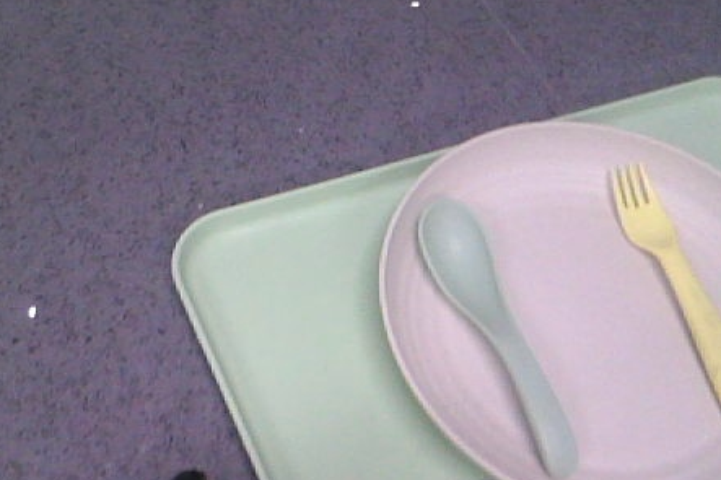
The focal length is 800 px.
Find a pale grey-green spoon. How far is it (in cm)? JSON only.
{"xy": [500, 329], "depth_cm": 37.5}
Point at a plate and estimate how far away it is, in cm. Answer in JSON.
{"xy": [614, 321], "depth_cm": 40.4}
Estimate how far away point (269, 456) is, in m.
0.348
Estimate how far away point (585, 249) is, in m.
0.423
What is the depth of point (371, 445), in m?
0.357
